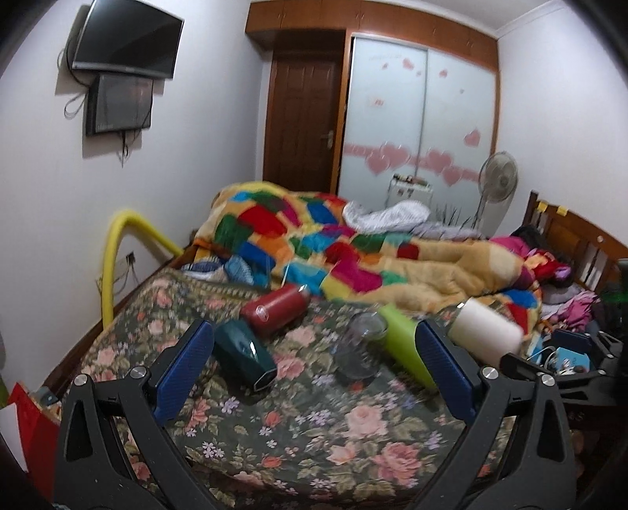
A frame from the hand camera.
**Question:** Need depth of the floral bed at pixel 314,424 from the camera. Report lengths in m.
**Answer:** around 0.250 meters

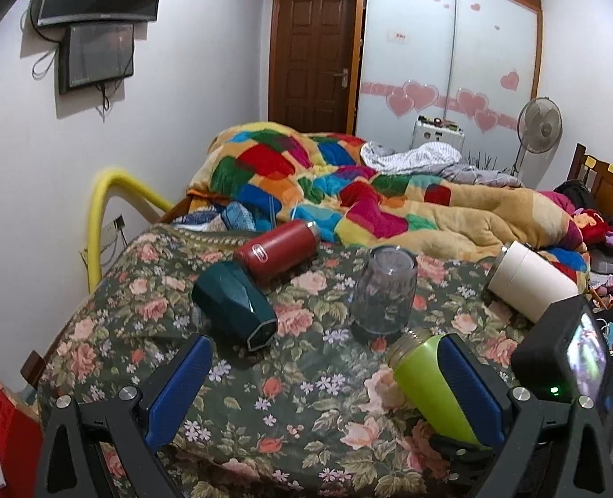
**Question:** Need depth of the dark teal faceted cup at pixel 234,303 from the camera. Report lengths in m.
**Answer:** around 0.259 meters

